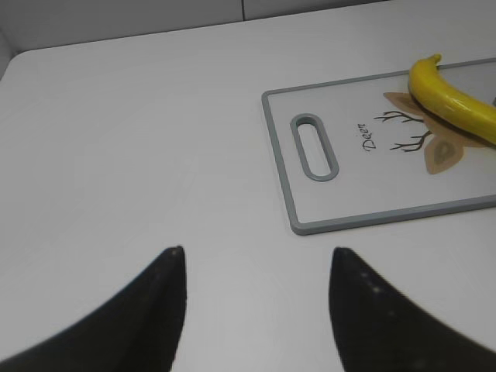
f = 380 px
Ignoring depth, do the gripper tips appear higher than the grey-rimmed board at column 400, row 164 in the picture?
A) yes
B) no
B)
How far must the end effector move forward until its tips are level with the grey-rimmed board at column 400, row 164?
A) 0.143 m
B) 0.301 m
B)
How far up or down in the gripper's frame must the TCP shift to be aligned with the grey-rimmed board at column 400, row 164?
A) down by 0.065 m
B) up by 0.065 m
A)
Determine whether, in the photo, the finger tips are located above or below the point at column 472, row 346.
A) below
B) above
B)
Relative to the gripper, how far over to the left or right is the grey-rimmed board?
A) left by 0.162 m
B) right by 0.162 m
B)
